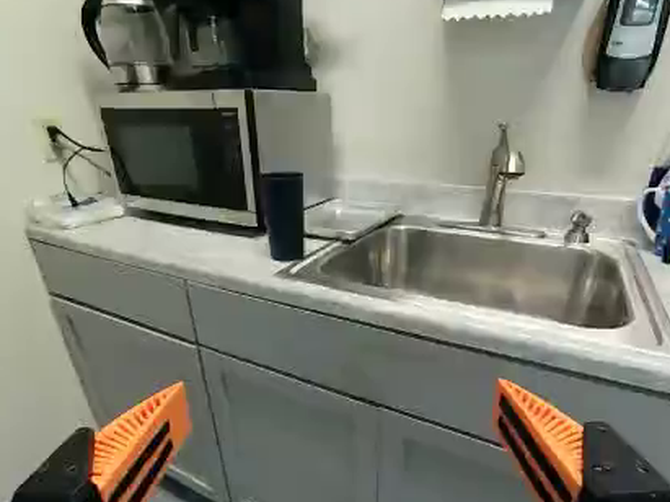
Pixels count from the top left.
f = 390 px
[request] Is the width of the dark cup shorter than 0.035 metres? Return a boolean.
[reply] false
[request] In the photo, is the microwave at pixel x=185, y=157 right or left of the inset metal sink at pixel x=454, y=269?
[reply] left
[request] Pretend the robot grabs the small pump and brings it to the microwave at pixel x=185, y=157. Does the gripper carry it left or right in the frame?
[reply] left
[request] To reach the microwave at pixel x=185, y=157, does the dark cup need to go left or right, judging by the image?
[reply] left
